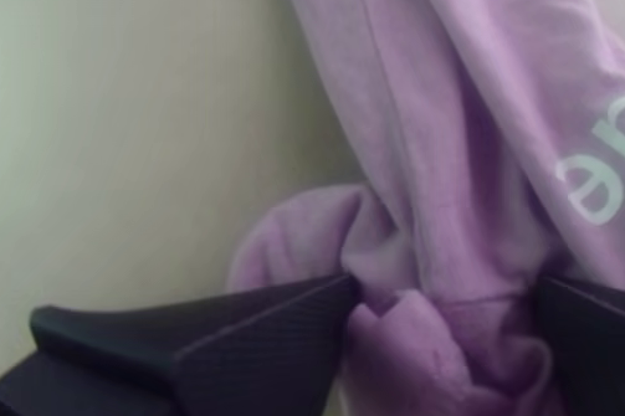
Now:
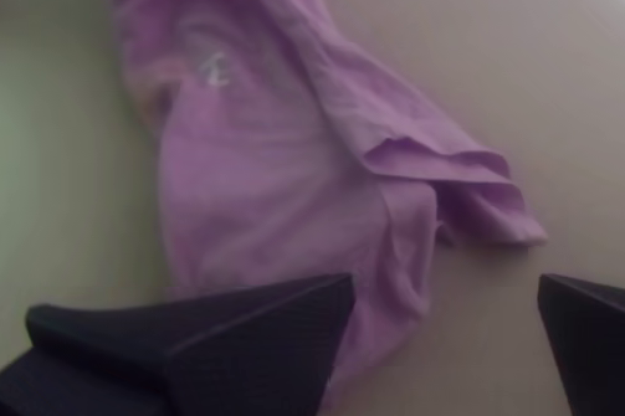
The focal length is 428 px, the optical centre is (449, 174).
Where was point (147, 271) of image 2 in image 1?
[211, 280]
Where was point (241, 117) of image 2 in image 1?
[413, 42]
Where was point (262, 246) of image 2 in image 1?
[474, 293]
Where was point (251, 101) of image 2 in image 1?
[429, 15]
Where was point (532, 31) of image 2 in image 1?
out of view
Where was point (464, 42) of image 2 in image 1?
out of view
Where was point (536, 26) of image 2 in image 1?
out of view
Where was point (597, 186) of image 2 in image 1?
out of view
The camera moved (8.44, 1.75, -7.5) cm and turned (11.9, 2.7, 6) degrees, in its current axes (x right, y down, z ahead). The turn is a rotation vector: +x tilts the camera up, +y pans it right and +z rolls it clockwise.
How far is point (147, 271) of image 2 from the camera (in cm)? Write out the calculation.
In image 1: (211, 280)
Lens distortion: too large to triangulate
Depth ≈ 18.9 cm
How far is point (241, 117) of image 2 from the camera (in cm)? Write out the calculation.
In image 1: (413, 42)
Lens distortion: too large to triangulate
Depth ≈ 19.1 cm
